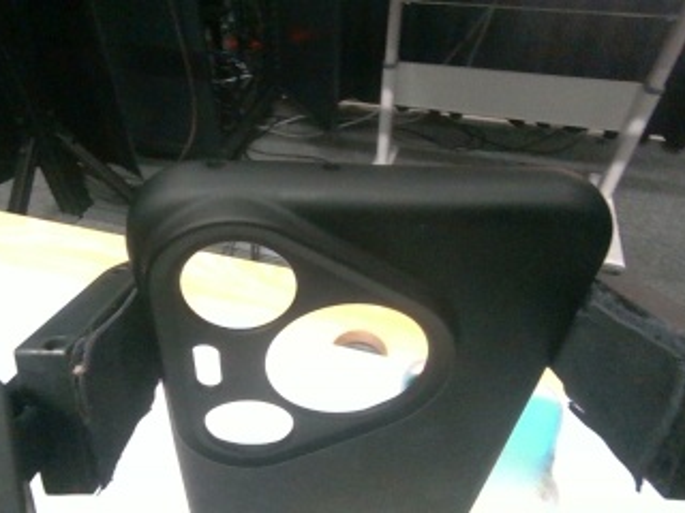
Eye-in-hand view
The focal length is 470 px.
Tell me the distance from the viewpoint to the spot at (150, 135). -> 1.56 m
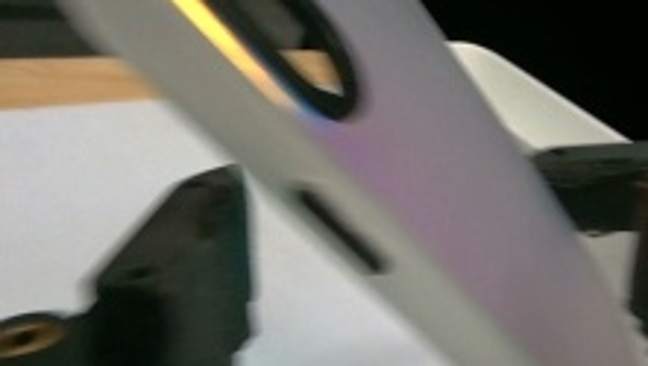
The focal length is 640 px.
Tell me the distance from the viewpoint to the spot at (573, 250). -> 0.16 m
